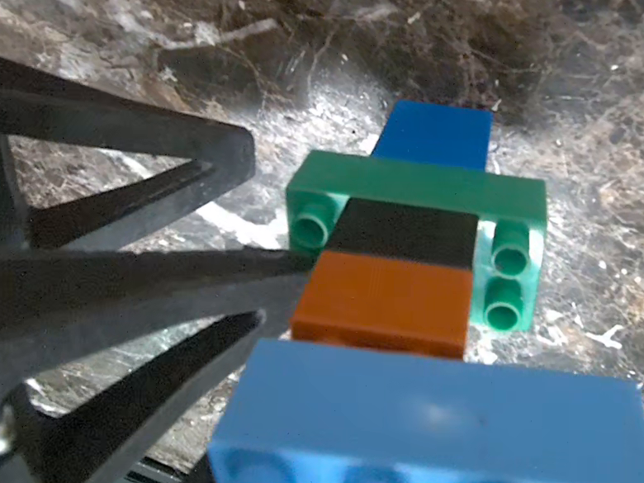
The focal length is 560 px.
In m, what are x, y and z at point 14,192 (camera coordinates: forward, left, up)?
(0.160, 0.076, 0.013)

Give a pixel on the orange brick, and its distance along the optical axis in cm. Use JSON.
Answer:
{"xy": [383, 297], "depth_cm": 10.7}

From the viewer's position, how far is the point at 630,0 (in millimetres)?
137

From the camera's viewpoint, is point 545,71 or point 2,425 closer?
point 2,425

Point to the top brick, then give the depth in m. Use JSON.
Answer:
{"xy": [433, 435], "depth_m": 0.083}

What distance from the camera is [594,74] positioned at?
0.152 metres

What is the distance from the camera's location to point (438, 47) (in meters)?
0.164

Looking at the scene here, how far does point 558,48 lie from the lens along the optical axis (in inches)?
5.96

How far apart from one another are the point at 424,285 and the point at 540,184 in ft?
0.149

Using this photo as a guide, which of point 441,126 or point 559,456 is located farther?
point 441,126

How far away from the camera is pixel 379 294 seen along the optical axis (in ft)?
0.353

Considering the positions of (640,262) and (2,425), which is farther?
(640,262)

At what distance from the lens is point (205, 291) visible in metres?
0.121

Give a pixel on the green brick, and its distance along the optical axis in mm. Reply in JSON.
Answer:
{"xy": [509, 255], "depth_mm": 127}

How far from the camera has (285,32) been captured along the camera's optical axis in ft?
0.586

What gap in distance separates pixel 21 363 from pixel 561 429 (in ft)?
0.276

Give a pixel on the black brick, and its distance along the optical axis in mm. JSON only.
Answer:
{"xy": [403, 229], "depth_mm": 121}

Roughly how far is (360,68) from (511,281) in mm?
84

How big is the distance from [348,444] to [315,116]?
12.7 cm

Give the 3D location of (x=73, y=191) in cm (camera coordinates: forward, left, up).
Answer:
(24.6, 9.5, 2.1)

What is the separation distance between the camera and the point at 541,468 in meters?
0.077
